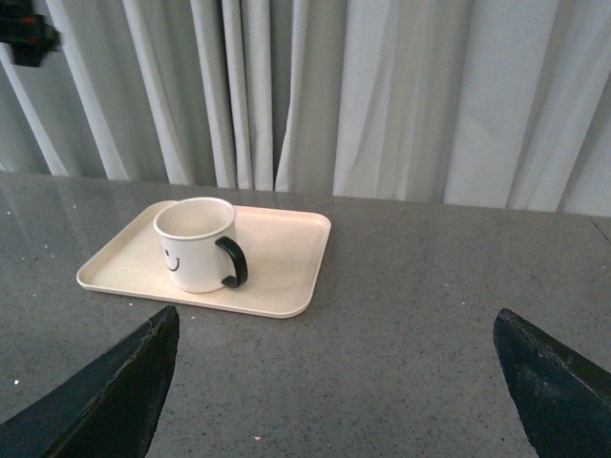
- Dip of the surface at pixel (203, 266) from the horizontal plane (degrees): 87°
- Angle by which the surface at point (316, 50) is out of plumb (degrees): 8°
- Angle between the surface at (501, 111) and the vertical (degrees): 7°
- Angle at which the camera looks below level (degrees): 31°
